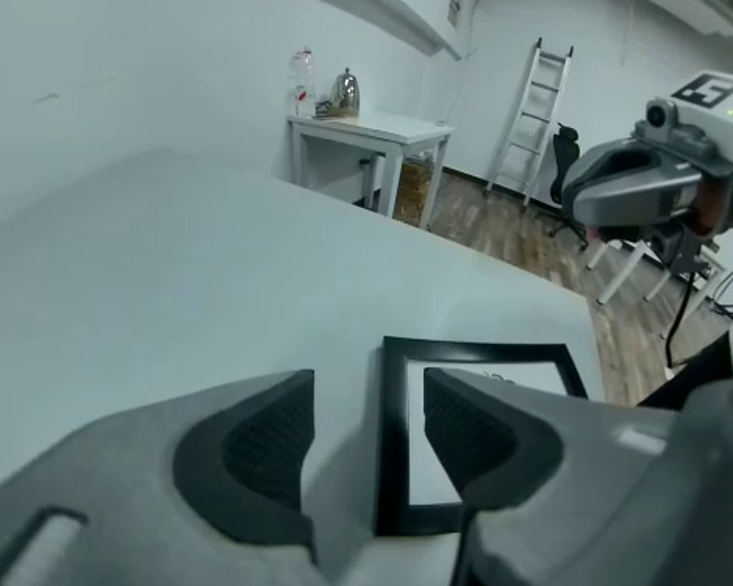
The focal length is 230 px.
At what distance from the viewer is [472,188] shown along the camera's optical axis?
2.606 metres

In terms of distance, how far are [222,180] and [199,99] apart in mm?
559

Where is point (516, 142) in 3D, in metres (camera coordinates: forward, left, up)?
(2.089, -1.740, 1.688)

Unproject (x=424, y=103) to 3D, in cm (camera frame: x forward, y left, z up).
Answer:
(187.0, -57.4, 187.9)

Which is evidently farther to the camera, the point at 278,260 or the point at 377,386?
the point at 278,260

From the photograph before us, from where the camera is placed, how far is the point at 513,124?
206.9cm

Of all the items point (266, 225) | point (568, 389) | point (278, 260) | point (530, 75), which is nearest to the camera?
point (568, 389)

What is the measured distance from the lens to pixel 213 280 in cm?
19.2

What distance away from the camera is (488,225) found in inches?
75.55

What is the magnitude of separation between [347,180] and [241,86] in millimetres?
975

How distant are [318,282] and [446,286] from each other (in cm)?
11.8

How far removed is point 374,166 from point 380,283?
1.671 metres

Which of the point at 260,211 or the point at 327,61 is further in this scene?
the point at 327,61

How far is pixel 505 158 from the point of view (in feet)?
7.671

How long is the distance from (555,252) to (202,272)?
240.5 cm

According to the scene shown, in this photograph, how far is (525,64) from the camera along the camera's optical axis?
1.562m

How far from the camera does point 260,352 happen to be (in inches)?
6.12

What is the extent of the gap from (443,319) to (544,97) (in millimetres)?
3246

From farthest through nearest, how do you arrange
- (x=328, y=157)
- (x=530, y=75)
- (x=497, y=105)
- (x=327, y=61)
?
(x=497, y=105) > (x=530, y=75) > (x=328, y=157) > (x=327, y=61)

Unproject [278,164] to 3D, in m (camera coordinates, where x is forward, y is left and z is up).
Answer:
(0.979, 0.421, 0.594)

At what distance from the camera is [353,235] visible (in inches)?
10.29

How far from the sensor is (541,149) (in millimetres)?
1947

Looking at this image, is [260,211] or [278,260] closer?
[278,260]
